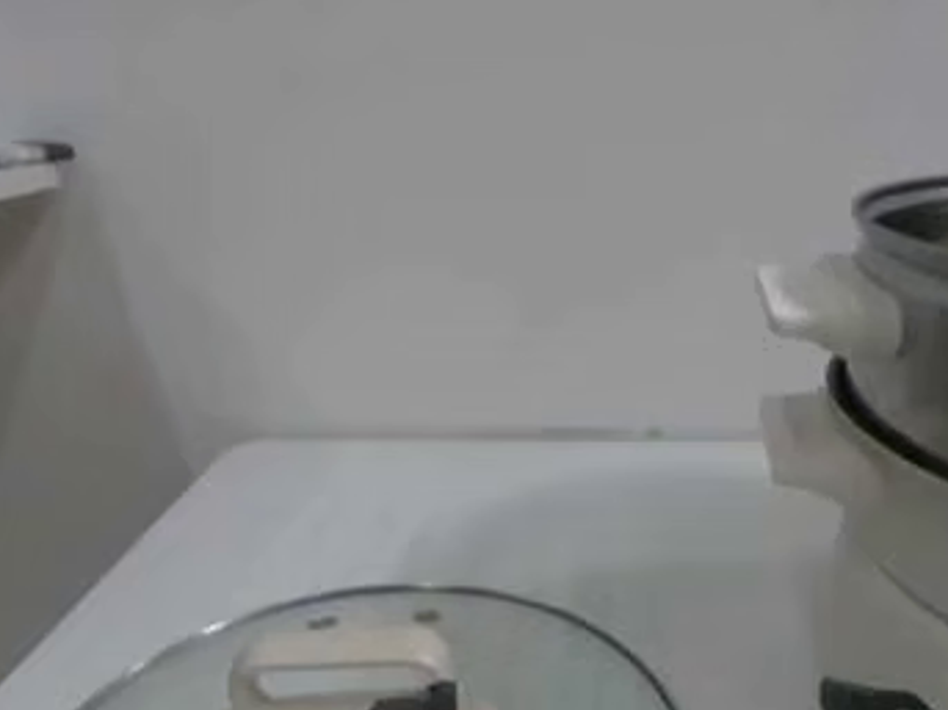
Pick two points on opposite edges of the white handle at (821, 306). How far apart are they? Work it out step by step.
True size ≈ 4.7 cm
Edge pixels: (764, 306), (896, 306)
Apparent size = 896 - 764 = 132 px
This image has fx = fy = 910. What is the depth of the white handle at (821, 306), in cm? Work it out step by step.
Depth = focal length × true size / apparent size = 910 × 4.7 / 132 = 32.4 cm
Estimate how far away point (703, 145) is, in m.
0.613
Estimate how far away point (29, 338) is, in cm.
67.4
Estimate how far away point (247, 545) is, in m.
0.554
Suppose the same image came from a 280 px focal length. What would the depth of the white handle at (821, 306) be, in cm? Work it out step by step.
Depth = focal length × true size / apparent size = 280 × 4.7 / 132 = 10.0 cm
